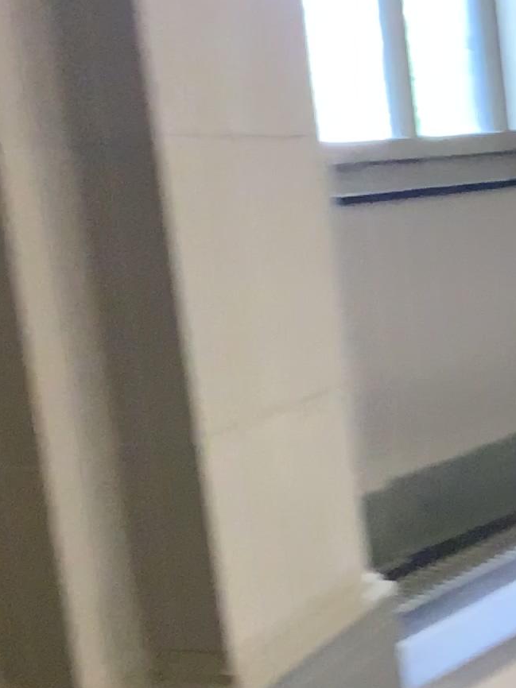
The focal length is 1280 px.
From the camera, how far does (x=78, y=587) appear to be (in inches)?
84.1

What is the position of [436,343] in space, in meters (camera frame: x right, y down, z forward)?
(0.57, 0.00, 4.06)

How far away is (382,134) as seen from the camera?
4.04 m

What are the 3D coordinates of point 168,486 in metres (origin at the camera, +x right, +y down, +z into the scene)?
(-0.15, 0.24, 2.19)

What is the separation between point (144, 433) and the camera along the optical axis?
2198 millimetres

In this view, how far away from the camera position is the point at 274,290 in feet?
7.96

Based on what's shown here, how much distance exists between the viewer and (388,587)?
291cm

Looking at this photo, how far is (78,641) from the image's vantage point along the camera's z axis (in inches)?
84.1

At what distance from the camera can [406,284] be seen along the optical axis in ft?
13.0

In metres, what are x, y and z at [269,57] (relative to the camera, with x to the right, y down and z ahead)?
(0.02, -0.55, 2.46)

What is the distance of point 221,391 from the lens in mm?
2252

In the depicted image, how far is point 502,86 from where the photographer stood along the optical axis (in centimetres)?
453
